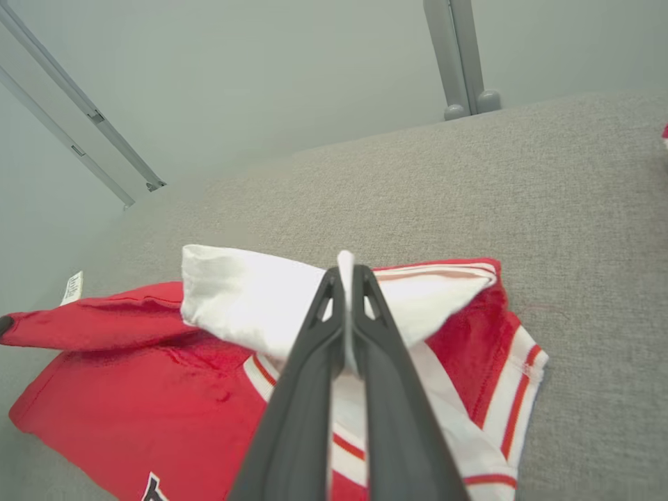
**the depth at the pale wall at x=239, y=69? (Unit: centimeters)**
The camera is 72.3cm from the pale wall at x=239, y=69.

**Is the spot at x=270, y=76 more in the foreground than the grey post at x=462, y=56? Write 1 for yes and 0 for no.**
0

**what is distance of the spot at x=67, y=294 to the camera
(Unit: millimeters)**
Approximately 507mm.

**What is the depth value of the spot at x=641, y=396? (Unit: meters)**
Its depth is about 0.132m.

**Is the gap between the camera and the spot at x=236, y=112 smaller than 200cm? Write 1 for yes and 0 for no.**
1

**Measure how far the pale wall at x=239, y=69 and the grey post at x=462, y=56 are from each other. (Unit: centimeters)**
About 44.9cm apart.

